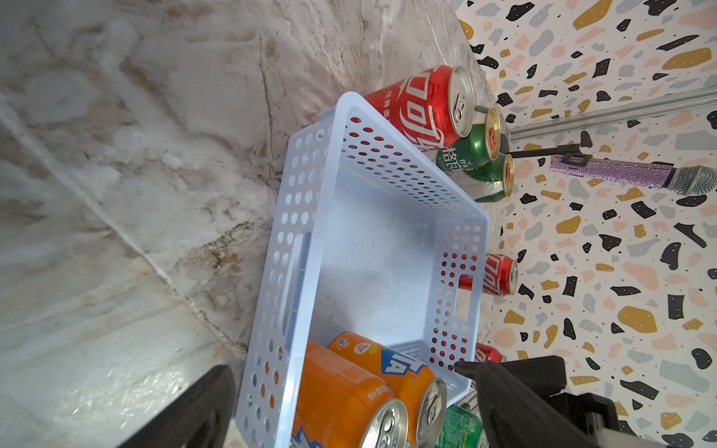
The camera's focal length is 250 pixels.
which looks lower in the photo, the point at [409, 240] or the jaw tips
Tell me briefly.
The jaw tips are lower in the photo.
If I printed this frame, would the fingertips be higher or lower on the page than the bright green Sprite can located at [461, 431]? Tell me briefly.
In the frame, the fingertips appear higher than the bright green Sprite can located at [461, 431].
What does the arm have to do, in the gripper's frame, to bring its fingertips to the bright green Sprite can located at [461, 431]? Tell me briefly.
It's 14.1 centimeters right, 27.6 centimeters down and 12.1 centimeters forward.
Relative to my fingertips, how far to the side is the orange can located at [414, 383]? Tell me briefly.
From here, 4.8 centimeters right.
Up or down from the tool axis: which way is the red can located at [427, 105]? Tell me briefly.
It's up.
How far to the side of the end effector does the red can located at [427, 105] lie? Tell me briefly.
Best guess: 6.0 centimeters right.
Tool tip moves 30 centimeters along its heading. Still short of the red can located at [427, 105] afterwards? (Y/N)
N
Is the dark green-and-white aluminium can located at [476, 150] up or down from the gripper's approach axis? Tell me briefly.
The gripper should go up.
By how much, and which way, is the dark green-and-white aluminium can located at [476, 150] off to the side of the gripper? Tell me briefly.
That's 13.3 centimeters right.
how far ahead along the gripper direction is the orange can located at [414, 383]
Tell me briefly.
It's 6.6 centimeters.
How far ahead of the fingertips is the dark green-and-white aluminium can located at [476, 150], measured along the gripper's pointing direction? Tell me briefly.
Still 21.9 centimeters.
